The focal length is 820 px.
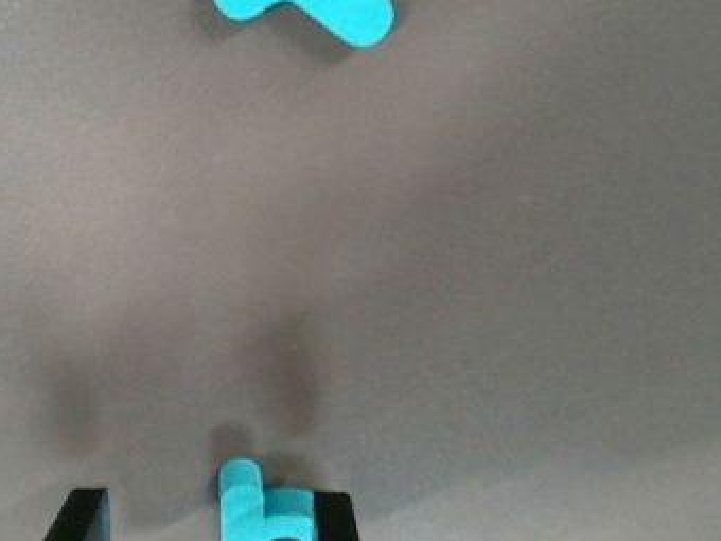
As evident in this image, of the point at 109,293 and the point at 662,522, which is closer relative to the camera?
the point at 109,293

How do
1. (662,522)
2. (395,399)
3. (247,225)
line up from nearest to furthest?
1. (247,225)
2. (395,399)
3. (662,522)

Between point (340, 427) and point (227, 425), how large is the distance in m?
0.022

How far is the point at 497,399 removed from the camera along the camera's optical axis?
168 mm

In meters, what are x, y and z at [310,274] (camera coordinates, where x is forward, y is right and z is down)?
(0.149, -0.009, 0.001)

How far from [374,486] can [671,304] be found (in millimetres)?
69

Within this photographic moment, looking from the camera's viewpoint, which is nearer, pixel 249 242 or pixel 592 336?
pixel 249 242

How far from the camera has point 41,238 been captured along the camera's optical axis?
13.8cm

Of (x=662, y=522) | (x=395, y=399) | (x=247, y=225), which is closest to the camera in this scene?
(x=247, y=225)

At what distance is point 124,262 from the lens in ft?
0.468

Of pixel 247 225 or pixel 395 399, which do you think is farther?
pixel 395 399

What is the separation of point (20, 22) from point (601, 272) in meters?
0.111

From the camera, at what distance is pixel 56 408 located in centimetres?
15.4

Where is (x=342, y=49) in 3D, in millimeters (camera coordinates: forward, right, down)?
(132, -3, -36)

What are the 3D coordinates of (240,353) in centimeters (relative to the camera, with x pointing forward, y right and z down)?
(15.4, -2.3, 1.6)

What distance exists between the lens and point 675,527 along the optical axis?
0.192 metres

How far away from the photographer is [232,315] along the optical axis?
15.1cm

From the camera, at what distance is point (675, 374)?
6.79 inches

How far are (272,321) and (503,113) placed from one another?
0.055m

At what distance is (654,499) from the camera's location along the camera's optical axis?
18.7cm

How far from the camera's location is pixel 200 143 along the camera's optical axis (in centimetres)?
13.5

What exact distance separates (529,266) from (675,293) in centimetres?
3.0
